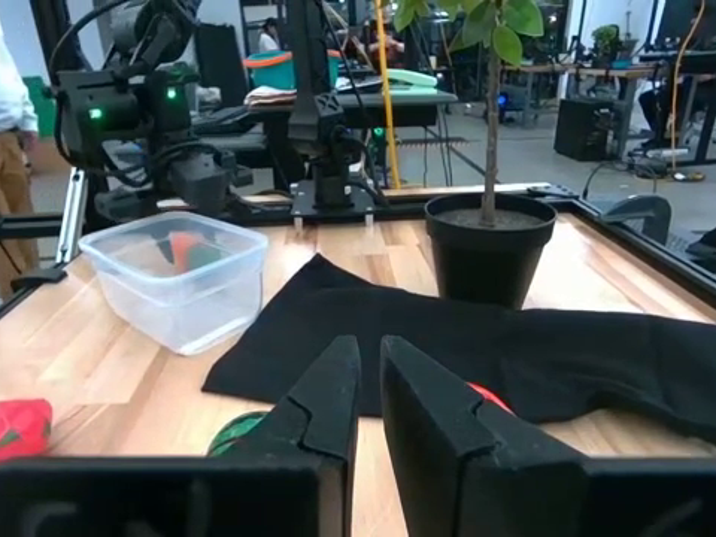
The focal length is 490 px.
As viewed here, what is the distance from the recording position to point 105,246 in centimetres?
45.8

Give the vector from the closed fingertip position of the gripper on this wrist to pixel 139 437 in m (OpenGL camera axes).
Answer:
(-0.158, -0.100, -0.219)

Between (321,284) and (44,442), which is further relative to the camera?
(321,284)

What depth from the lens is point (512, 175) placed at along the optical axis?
368.6cm

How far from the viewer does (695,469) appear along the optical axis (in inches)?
1.45

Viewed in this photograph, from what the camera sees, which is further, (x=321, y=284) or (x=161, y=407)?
(x=321, y=284)

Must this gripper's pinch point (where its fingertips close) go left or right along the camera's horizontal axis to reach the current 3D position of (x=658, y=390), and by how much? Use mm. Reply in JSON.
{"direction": "right", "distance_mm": 208}

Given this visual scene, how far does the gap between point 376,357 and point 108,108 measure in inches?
14.48

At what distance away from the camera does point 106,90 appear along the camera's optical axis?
1.561 feet

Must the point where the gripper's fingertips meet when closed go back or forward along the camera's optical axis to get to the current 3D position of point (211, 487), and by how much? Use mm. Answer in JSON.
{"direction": "back", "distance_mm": 75}

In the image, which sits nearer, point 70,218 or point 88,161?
point 88,161

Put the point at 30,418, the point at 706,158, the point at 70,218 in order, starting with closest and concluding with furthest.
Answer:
the point at 30,418 < the point at 70,218 < the point at 706,158

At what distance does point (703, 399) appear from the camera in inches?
13.41

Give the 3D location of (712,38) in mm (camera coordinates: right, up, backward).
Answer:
(2626, 1712, -3714)

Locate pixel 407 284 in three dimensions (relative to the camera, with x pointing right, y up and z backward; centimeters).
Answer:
(5.5, -1.8, -54.5)

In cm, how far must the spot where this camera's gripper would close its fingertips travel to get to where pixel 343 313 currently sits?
34.8

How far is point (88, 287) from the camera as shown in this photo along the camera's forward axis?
56.0 cm

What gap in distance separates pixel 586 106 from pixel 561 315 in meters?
4.154

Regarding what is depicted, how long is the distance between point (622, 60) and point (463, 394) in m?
4.713

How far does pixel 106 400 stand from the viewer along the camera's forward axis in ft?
1.206

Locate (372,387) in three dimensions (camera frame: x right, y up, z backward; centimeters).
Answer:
(1.0, -9.0, -36.5)

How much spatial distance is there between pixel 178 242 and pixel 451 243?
0.290m

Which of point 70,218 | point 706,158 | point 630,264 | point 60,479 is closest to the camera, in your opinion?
point 60,479

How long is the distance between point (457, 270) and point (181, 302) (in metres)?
0.245

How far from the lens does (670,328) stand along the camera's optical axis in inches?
15.70

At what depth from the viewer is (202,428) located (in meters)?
0.335
